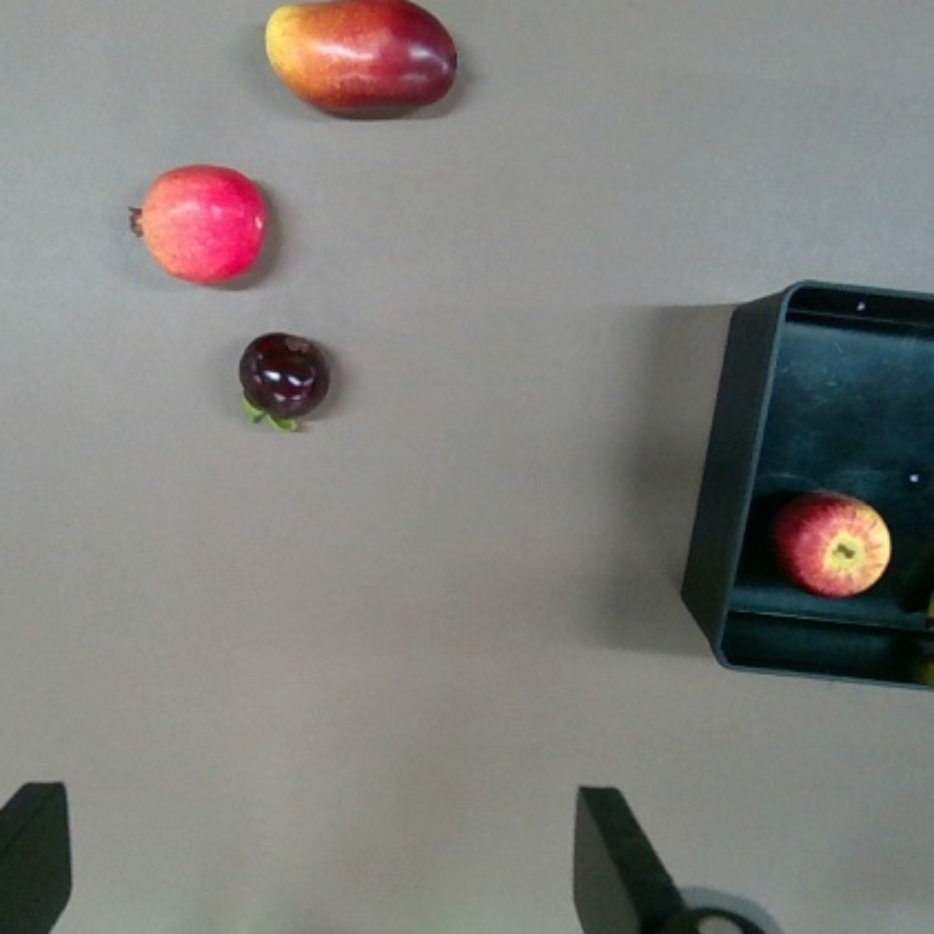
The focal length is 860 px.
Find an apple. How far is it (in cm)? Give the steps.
Pixel: (828, 535)
Opposite edges: (830, 491), (830, 595)
Size in pixels = 595 − 491 = 104 px
Physical size ≈ 6.9 cm
Distance from the camera = focal length × physical size / size in pixels = 860 × 6.9 / 104 = 57.1 cm
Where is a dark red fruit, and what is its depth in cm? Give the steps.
Pixel: (282, 364)
Opposite edges: (285, 333), (285, 429)
Size in pixels = 429 − 333 = 96 px
Physical size ≈ 6.4 cm
Distance from the camera = focal length × physical size / size in pixels = 860 × 6.4 / 96 = 57.3 cm
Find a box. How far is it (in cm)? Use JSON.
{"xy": [844, 391], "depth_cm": 60.6}
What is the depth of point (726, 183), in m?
0.582
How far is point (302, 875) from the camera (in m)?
0.702
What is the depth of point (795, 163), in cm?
57.8
